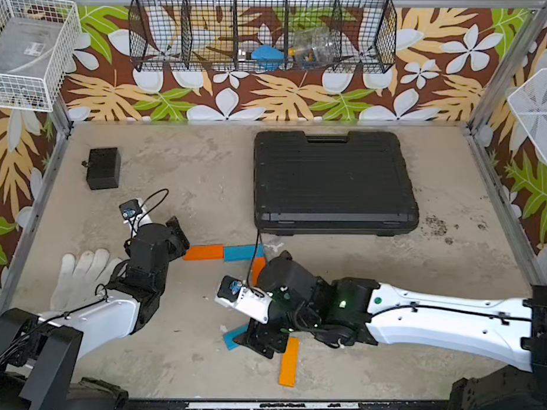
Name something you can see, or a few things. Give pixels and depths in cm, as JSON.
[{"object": "small black box", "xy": [103, 165], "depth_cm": 108.7}, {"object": "orange block", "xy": [287, 375], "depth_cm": 81.3}, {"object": "blue object in basket", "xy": [268, 57], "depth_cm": 96.4}, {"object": "black wire basket", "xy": [198, 23], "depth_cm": 98.1}, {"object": "orange block", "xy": [202, 252], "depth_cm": 98.5}, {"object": "black plastic tool case", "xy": [356, 182], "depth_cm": 100.8}]
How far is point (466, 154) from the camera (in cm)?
118.5
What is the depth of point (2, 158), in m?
0.971
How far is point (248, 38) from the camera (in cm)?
101.4
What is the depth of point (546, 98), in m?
0.988
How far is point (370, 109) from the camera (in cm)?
124.1
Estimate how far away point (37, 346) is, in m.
0.484
